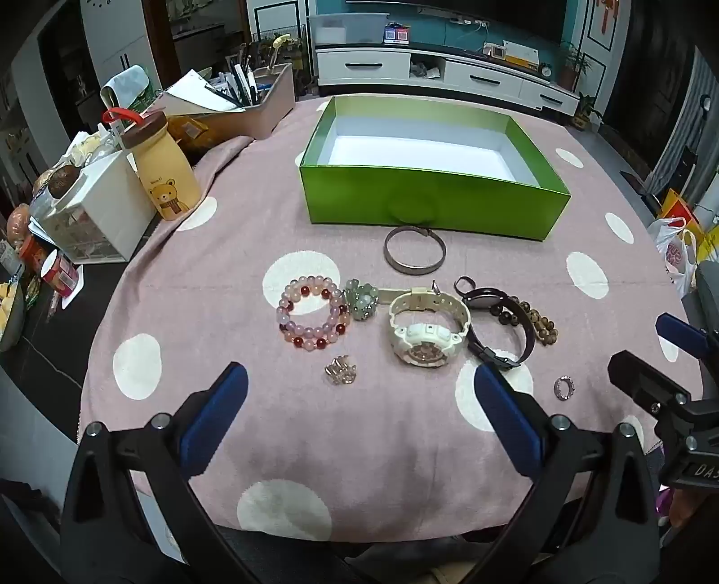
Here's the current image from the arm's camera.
Does the gap between the lens and the open green box at column 431, row 202 exceed 10 cm? Format: JSON -> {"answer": true}
Estimate the true distance between the white watch at column 427, row 326 and the open green box at column 431, row 202. (Unit: cm) Format: JSON -> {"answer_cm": 13.0}
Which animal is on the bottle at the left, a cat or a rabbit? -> Neither; the picture on the bottle is of a bear.
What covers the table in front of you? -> A pink cloth with white spots
What is the distance between the camera and the yellow bear bottle at column 163, row 169? (Unit: cm) Format: JSON -> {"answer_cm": 24.8}
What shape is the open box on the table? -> The box is rectangular.
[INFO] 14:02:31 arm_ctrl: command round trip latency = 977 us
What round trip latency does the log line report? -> 977 us
